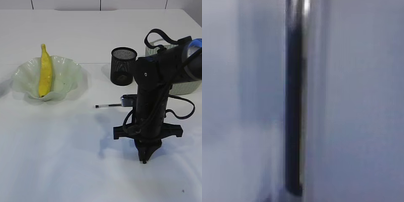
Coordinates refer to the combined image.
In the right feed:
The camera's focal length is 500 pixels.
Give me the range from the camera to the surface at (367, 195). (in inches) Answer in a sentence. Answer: The depth of the surface at (367, 195) is 4.4 in.
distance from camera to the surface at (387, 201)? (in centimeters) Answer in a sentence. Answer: In camera coordinates, the surface at (387, 201) has a depth of 11.4 cm.
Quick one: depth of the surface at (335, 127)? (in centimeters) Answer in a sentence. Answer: The surface at (335, 127) sits 10.5 cm from the camera.
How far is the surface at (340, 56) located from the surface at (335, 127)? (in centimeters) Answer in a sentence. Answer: distance from the surface at (340, 56) to the surface at (335, 127) is roughly 1.6 cm
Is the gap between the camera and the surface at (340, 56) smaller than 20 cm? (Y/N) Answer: Y.
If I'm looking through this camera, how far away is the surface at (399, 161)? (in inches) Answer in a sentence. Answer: Looking through the camera, the surface at (399, 161) is about 4.3 in away.
